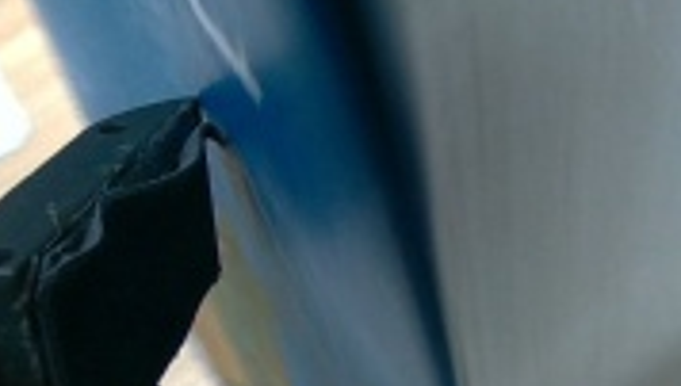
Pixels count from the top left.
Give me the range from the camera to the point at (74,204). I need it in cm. 8.1 cm
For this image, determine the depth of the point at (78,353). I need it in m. 0.075 m
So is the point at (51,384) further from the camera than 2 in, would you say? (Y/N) Y
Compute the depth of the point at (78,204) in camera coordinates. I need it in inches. 3.2 in
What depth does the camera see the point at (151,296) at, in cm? 8.5 cm
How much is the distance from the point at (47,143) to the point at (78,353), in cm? 21.2 cm
